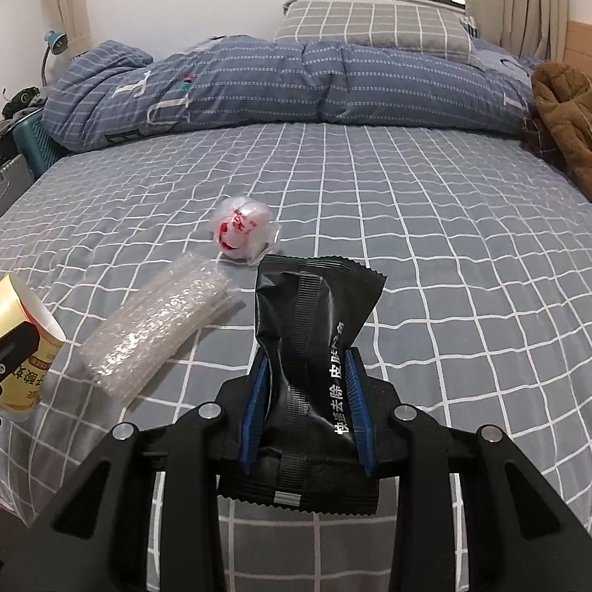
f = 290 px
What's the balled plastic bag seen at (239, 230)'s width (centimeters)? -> Close to 5.9 centimeters.
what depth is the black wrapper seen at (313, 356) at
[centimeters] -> Its depth is about 11.2 centimeters.
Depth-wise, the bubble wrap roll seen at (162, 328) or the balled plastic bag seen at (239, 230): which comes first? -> The nearer one is the bubble wrap roll.
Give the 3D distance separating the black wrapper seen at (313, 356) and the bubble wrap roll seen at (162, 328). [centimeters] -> Straight line: 14.0 centimeters.
